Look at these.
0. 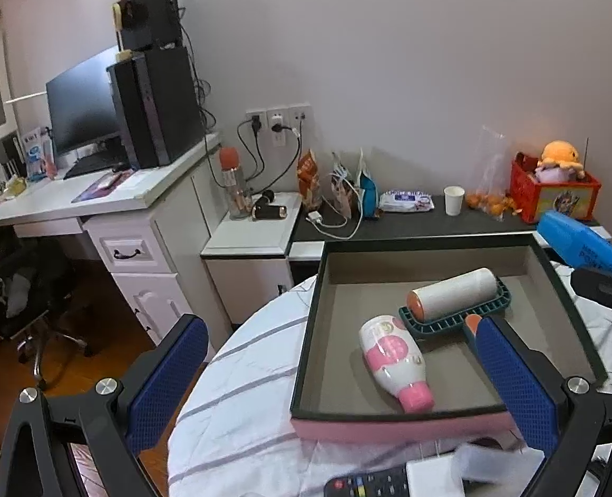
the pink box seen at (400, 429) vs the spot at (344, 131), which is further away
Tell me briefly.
The spot at (344, 131) is further away.
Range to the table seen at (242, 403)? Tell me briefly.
Maybe 29.4 centimetres.
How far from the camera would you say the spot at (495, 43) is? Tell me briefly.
78.8 centimetres.
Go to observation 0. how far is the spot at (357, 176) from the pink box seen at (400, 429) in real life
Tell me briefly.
Roughly 98.1 centimetres in a straight line.
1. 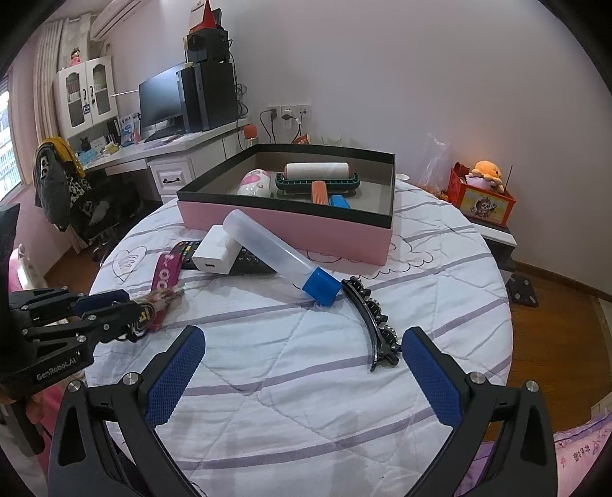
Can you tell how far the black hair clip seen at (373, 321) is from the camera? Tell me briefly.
It's about 17.7 centimetres away.
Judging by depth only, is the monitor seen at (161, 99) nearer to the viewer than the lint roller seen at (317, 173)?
no
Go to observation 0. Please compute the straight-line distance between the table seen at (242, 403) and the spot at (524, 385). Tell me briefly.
About 28.2 centimetres, straight-line.
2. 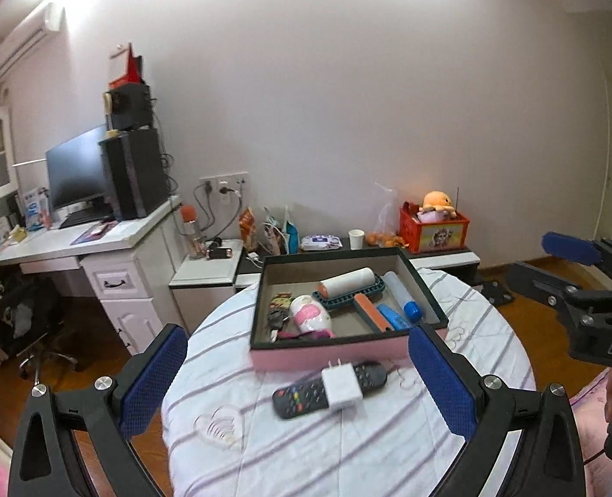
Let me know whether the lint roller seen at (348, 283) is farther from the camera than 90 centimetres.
no
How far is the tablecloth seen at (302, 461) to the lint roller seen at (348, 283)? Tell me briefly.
Around 30.1 centimetres, point to point.
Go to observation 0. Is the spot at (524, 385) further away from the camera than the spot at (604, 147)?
no
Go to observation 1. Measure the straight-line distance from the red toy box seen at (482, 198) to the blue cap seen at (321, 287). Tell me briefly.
About 104.3 centimetres apart.
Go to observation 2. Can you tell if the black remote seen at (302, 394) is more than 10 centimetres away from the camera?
yes
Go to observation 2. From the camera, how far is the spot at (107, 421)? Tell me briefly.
Roughly 4.5 centimetres from the viewpoint.
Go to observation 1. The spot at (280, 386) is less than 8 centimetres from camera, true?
no
